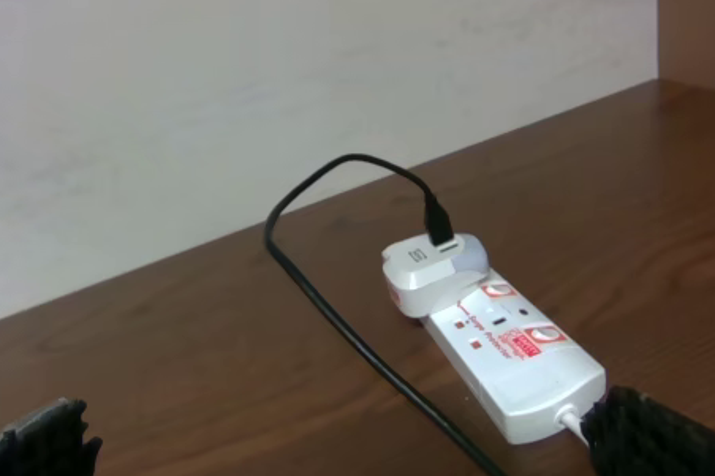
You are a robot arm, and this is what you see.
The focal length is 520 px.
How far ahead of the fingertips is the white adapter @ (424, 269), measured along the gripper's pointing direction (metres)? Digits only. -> 0.239
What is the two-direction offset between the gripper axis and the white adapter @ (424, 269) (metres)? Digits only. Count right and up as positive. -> [0.065, -0.078]
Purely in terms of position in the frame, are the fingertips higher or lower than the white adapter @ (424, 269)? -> lower
